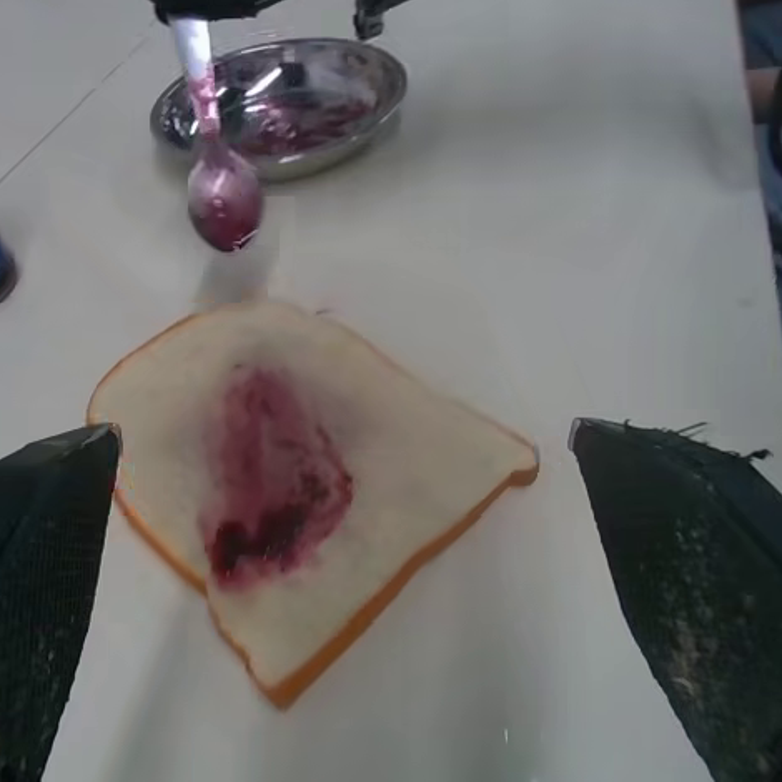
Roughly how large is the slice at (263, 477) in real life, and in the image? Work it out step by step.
Physical span ≈ 10.7 cm
Endpoints: (170, 563), (391, 361)
Span in pixels = √((391 − 170)² + (563 − 361)²) = 299 px
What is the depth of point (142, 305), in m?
0.298
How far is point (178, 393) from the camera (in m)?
0.250
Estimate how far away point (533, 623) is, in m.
0.182
